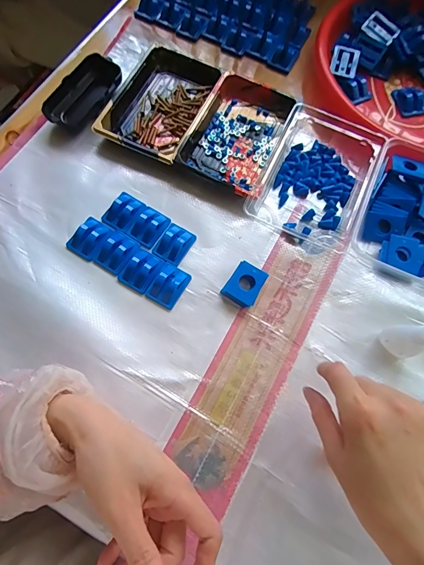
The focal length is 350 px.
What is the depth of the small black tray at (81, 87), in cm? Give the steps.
Endpoints: (111, 60), (57, 124)
Real size: about 10.6 cm
Size in pixels = sqrt((111 - 57)^2 + (124 - 60)^2) = 84 px
Distance from the camera = focal length * real size / size in pixels = 350 * 10.6 / 84 = 44.2 cm
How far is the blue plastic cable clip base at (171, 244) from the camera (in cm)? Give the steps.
Endpoints: (184, 229), (163, 260)
Real size: about 4.2 cm
Size in pixels = sqrt((184 - 163)^2 + (260 - 229)^2) = 37 px
Distance from the camera = focal length * real size / size in pixels = 350 * 4.2 / 37 = 39.7 cm
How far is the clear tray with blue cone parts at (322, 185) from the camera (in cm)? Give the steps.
Endpoints: (359, 126), (298, 244)
Real size: about 15.7 cm
Size in pixels = sqrt((359 - 298)^2 + (244 - 126)^2) = 133 px
Distance from the camera = focal length * real size / size in pixels = 350 * 15.7 / 133 = 41.3 cm
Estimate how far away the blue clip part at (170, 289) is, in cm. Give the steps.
Endpoints: (179, 269), (157, 304)
Real size: about 4.4 cm
Size in pixels = sqrt((179 - 157)^2 + (304 - 269)^2) = 41 px
Distance from the camera = focal length * real size / size in pixels = 350 * 4.4 / 41 = 37.6 cm
